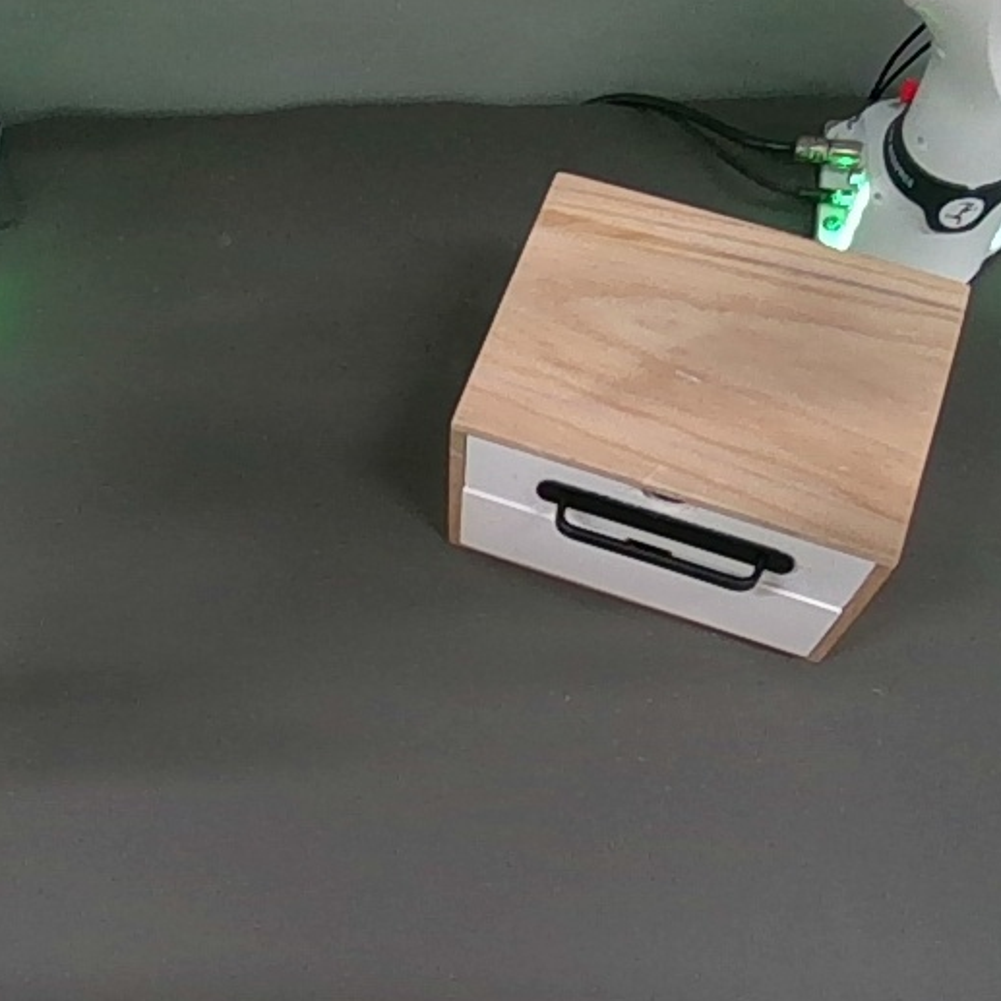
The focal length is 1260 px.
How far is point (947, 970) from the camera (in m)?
1.002
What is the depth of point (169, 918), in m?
1.049
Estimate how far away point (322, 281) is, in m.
1.251
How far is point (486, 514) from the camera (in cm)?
107.4
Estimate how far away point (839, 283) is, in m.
0.984
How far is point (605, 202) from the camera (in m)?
1.023
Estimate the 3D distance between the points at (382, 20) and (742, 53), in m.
0.373
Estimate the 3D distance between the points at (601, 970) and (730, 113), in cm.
89.0
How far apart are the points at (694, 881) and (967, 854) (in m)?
0.224
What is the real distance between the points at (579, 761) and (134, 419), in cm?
53.6
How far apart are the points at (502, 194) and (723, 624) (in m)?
0.513
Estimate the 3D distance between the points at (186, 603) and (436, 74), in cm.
63.5
